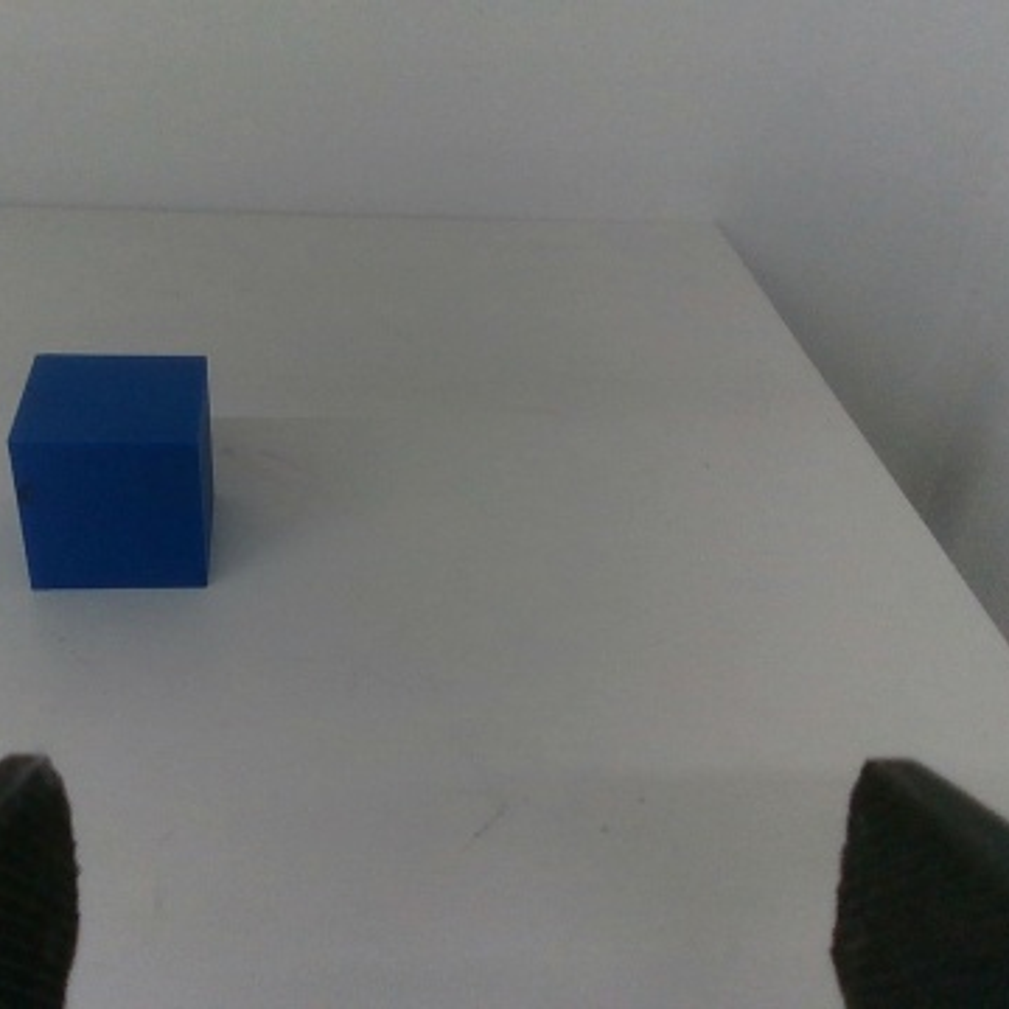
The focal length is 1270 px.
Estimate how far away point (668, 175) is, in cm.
64.4
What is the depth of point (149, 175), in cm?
62.4
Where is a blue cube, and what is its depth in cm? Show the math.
Position in the image: (110, 469)
Edges: (110, 357), (110, 587)
Size in pixels = 587 - 357 = 230 px
Physical size ≈ 7.0 cm
Distance = focal length · physical size / size in pixels = 1270 · 7.0 / 230 = 38.7 cm
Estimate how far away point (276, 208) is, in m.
0.638
